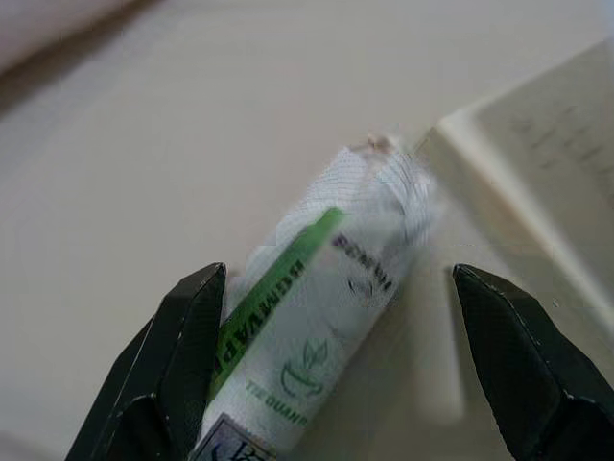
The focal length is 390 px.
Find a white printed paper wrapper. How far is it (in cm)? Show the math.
Position in the image: (310, 297)
Opposite edges: (246, 267), (360, 342)
Size in the image = sqrt((360 - 246)^2 + (342 - 267)^2) = 136 px
True size ≈ 3.6 cm
Depth = focal length * true size / size in the image = 390 * 3.6 / 136 = 10.3 cm
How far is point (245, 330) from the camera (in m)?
0.09
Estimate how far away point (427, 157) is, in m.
0.14
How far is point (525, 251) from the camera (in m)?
0.12
